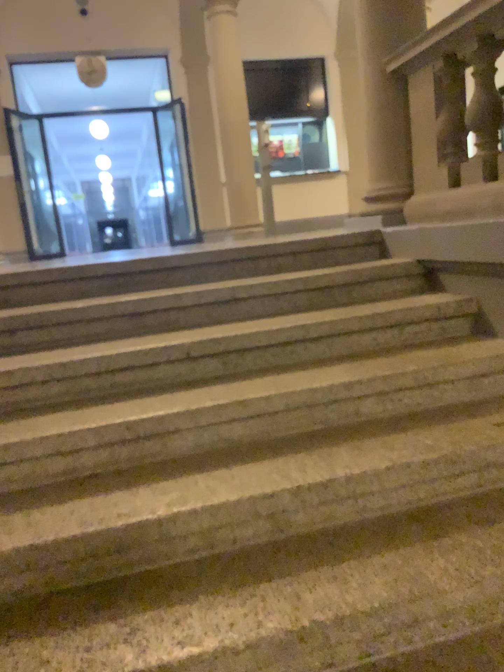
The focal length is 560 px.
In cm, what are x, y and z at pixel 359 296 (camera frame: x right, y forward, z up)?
(48, 250, 14)

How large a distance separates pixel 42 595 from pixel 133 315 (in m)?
1.22

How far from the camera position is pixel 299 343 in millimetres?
2184

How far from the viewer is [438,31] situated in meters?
2.52

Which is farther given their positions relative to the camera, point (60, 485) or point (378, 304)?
point (378, 304)

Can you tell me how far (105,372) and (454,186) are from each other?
6.05 feet

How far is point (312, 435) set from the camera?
5.99 ft

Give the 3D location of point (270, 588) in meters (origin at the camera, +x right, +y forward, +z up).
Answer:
(0.05, 1.32, -0.61)

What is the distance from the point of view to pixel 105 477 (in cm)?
167

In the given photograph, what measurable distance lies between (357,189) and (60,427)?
92.0 inches

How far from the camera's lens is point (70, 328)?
2.27 metres

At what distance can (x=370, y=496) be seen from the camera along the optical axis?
1.59 metres

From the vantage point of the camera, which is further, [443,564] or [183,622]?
[443,564]

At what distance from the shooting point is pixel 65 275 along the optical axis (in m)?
2.58

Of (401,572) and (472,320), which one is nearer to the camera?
(401,572)

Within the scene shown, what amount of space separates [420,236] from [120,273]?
1.35m

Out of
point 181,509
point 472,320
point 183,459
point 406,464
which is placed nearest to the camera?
point 181,509

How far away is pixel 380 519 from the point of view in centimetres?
155

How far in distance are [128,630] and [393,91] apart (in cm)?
296

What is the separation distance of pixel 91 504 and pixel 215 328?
3.00ft

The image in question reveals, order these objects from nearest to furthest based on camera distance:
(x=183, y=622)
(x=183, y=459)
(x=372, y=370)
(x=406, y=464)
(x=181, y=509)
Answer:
(x=183, y=622) < (x=181, y=509) < (x=406, y=464) < (x=183, y=459) < (x=372, y=370)

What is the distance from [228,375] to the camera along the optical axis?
6.80ft

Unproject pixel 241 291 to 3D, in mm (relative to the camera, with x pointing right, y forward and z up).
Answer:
(-41, 2502, 165)
